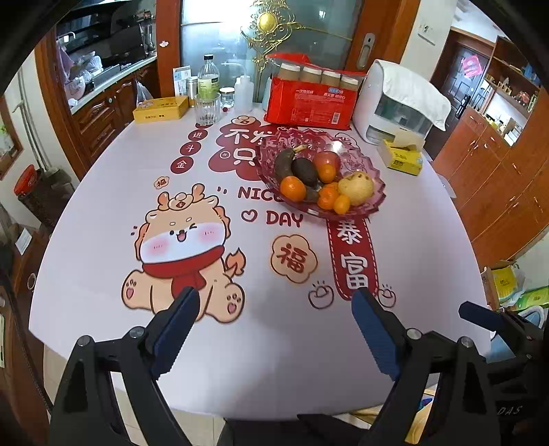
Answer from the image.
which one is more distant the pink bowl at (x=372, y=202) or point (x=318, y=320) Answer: pink bowl at (x=372, y=202)
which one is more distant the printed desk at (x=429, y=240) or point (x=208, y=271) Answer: printed desk at (x=429, y=240)
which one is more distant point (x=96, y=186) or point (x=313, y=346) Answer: point (x=96, y=186)
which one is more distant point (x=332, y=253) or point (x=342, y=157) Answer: point (x=342, y=157)
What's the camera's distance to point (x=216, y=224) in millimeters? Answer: 371
